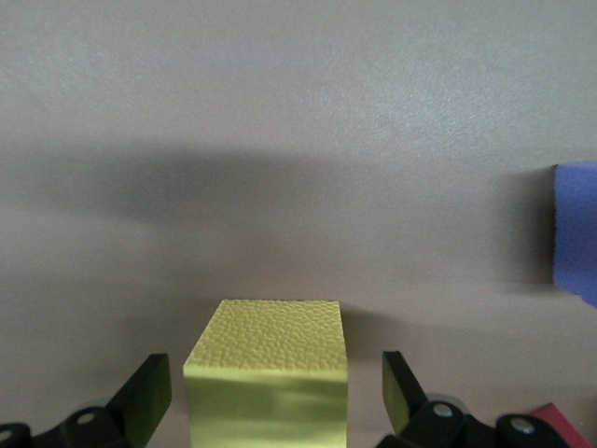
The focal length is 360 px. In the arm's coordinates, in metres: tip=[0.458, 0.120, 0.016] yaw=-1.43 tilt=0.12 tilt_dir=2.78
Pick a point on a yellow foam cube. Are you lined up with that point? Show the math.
Yellow foam cube: pixel (266, 371)
Spot straight below the gripper: (276, 356)
Error right in the image: about 0.000 m
Error up in the image: about 0.017 m (measured in the arm's xy plane; from this camera angle, the point appears below the landing spot)
Image right, in the arm's axes = (cos(yaw), sin(yaw)) = (cos(-1.43), sin(-1.43)) = (0.140, -0.990)
Image up, in the arm's axes = (-sin(yaw), cos(yaw)) = (0.990, 0.140)
Move = error right * image right + error up * image up = 0.000 * (0.140, -0.990) + 0.017 * (0.990, 0.140) = (0.017, 0.002) m
New position = tip + move = (0.458, 0.120) + (0.017, 0.002) = (0.475, 0.122) m
Distance to move = sqrt(0.017^2 + 0.002^2) = 0.017 m
Lined up (within 0.02 m)? 0.017 < 0.02, so yes
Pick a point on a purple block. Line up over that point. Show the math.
Purple block: pixel (575, 260)
Spot straight below the gripper: (276, 356)
Error right in the image: about 0.131 m
Error up in the image: about 0.043 m
Image right, in the arm's axes = (cos(yaw), sin(yaw)) = (cos(-1.43), sin(-1.43)) = (0.140, -0.990)
Image up, in the arm's axes = (-sin(yaw), cos(yaw)) = (0.990, 0.140)
Move = error right * image right + error up * image up = 0.131 * (0.140, -0.990) + 0.043 * (0.990, 0.140) = (0.061, -0.124) m
New position = tip + move = (0.458, 0.120) + (0.061, -0.124) = (0.519, -0.004) m
Distance to move = sqrt(0.061^2 + (-0.124)^2) = 0.138 m
Lined up to begin with (within 0.02 m)? 0.138 >= 0.02, so no
